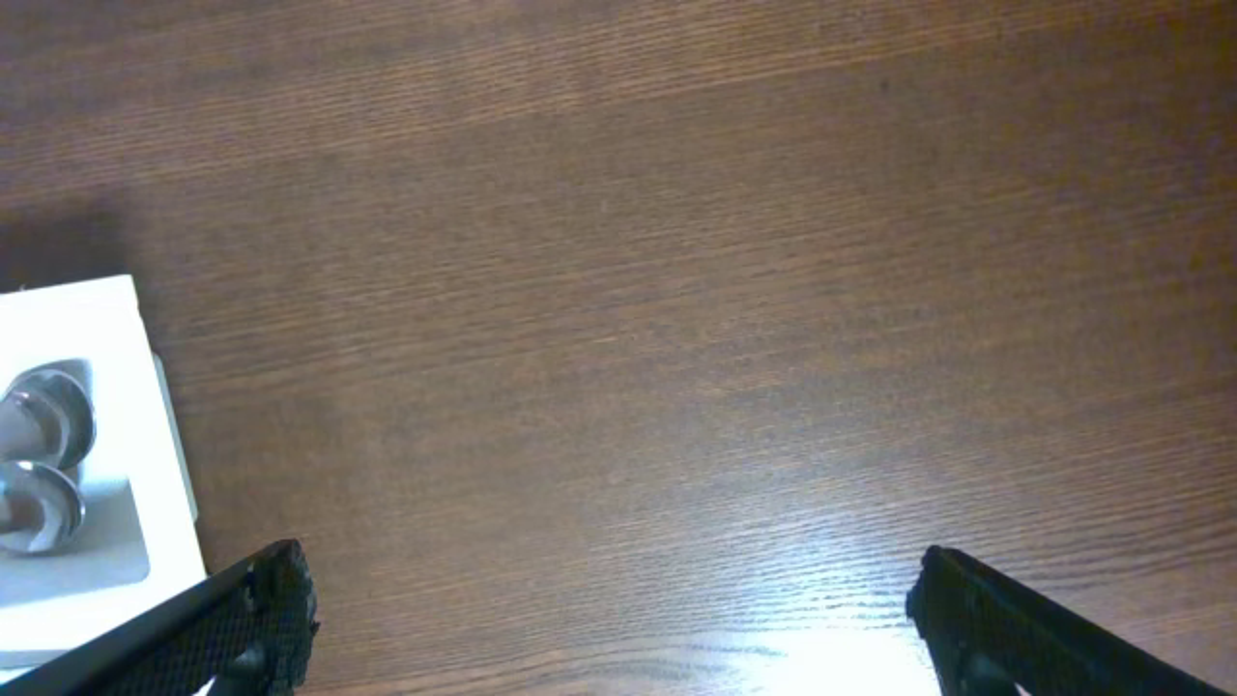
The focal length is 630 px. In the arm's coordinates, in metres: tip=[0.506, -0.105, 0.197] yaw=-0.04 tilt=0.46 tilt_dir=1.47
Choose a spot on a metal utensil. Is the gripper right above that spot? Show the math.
Metal utensil: at (41, 495)
Spot straight below the gripper: (601, 432)
Error right in the picture: about -0.223 m
Error up in the picture: about -0.022 m
Picture right, in the arm's axes = (cos(yaw), sin(yaw)) = (cos(-0.04), sin(-0.04)) = (0.999, -0.040)
Picture up, in the arm's axes = (-sin(yaw), cos(yaw)) = (0.040, 0.999)
Move = error right * picture right + error up * picture up = -0.223 * (0.999, -0.040) + (-0.022) * (0.040, 0.999) = (-0.224, -0.013) m
Target = tip + move = (0.506, -0.105) + (-0.224, -0.013) = (0.282, -0.118) m
Distance to move = sqrt((-0.224)^2 + (-0.013)^2) = 0.224 m
Lined up (within 0.02 m)? 0.224 >= 0.02, so no
